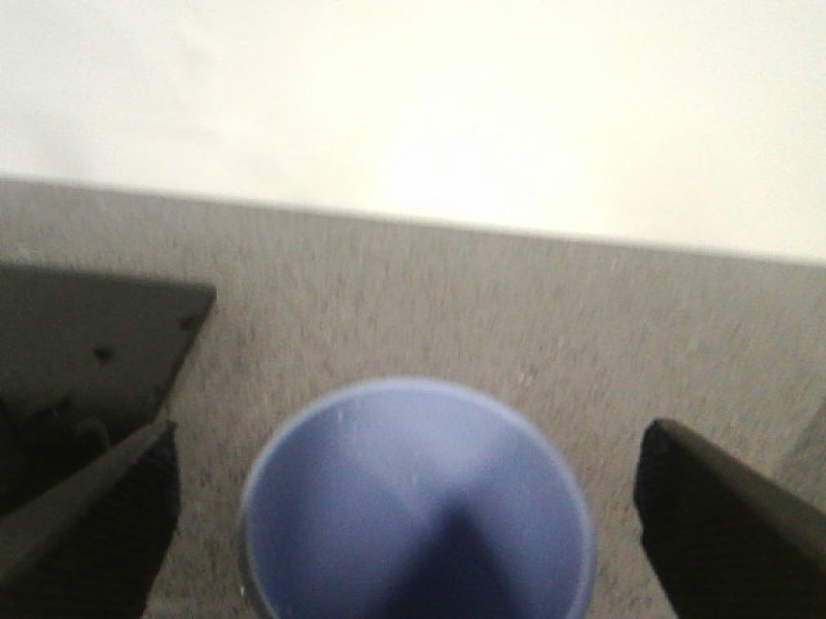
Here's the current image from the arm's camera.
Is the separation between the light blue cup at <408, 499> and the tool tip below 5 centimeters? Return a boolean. False
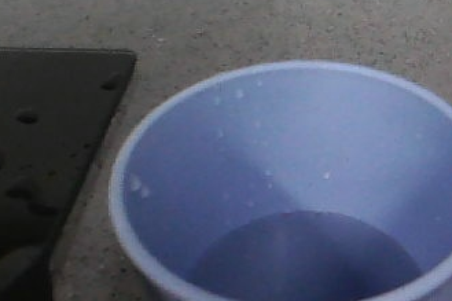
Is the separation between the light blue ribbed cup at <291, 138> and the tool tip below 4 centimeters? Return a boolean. False
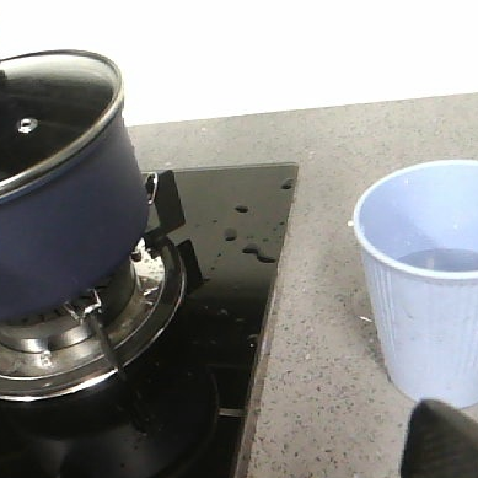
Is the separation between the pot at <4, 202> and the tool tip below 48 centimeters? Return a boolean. True
